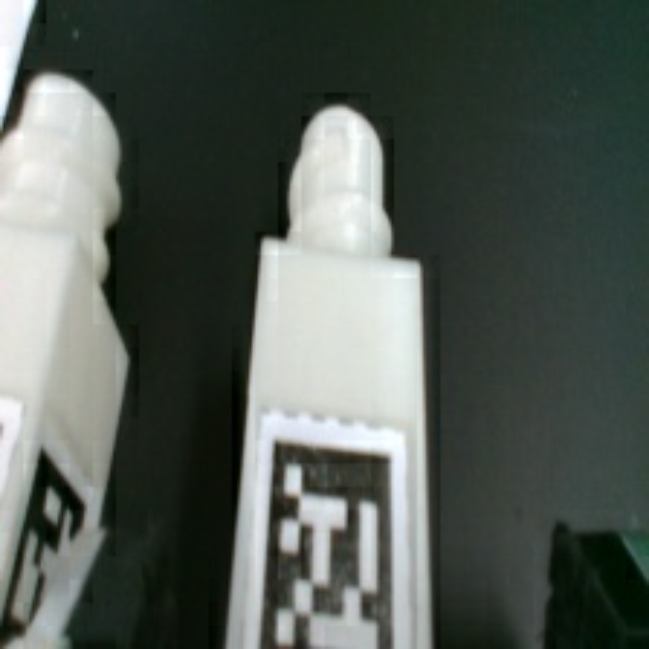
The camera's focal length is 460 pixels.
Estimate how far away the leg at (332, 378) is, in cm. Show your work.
Physical size ≈ 2.9 cm
Endpoints: (250, 378), (421, 378)
Size in pixels = 421 − 250 = 171 px
Distance from the camera = focal length × physical size / size in pixels = 460 × 2.9 / 171 = 7.8 cm
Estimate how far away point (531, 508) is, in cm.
10.6
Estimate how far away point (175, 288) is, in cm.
11.5
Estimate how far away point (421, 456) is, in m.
0.075
